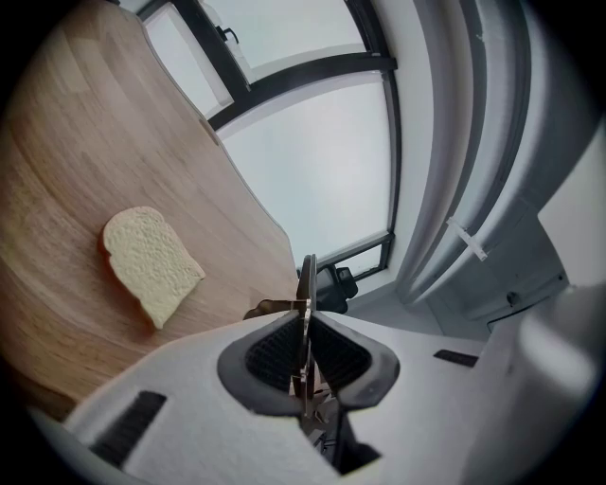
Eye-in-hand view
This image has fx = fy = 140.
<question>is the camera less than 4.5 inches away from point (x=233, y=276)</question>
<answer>Nope</answer>
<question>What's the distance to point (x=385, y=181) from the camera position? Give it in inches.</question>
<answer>45.5 inches</answer>
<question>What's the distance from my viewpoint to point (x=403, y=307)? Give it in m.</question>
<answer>2.647 meters</answer>
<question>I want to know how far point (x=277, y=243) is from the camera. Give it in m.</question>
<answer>0.657 meters</answer>
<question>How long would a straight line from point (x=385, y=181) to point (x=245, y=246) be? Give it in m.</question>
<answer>1.330 meters</answer>
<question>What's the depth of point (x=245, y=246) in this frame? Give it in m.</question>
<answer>0.378 meters</answer>
